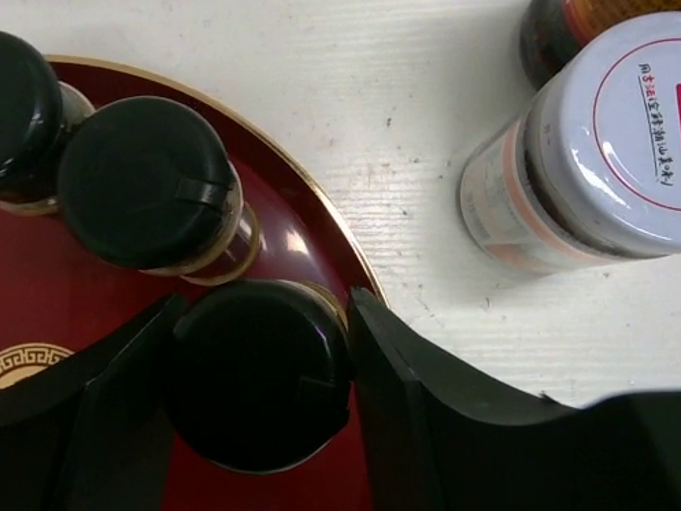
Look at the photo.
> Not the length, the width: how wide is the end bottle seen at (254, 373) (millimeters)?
It's about 40 mm across.
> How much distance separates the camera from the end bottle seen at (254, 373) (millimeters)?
The camera is 112 mm from the end bottle seen at (254, 373).
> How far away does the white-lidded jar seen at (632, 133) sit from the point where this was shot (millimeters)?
About 132 mm.
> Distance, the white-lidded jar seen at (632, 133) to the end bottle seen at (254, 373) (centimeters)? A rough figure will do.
~11 cm
